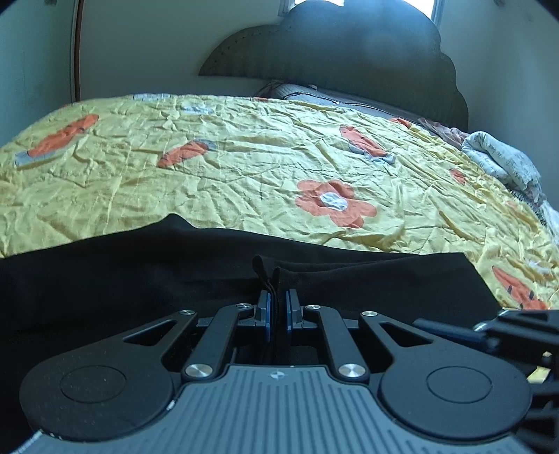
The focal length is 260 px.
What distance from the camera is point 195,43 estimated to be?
1.146 metres

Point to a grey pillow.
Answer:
(314, 93)

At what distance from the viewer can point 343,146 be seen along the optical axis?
44.3cm

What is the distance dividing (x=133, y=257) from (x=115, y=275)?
0.019 m

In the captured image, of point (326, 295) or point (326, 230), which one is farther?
point (326, 230)

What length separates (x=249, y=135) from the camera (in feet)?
1.290

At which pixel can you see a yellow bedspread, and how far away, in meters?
(245, 157), 0.347 meters

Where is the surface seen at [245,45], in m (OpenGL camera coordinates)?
(-0.180, 1.051, -1.178)

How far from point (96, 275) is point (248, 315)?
119mm

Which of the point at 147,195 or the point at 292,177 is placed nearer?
the point at 147,195

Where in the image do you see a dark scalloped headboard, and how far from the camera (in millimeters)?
(349,45), 1225 millimeters

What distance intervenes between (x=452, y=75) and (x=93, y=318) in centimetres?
230.4

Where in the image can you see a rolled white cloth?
(500, 161)

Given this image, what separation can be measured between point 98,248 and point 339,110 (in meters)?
0.772

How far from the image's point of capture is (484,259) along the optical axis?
0.268m

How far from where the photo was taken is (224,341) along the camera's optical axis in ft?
0.244

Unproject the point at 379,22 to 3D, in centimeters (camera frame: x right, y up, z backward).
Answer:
(63.5, 130.8, -112.6)

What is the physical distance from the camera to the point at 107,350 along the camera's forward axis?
0.060 meters

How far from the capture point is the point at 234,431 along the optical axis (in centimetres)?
4.1

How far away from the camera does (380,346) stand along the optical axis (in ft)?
0.234

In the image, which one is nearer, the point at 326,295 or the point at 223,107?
the point at 326,295
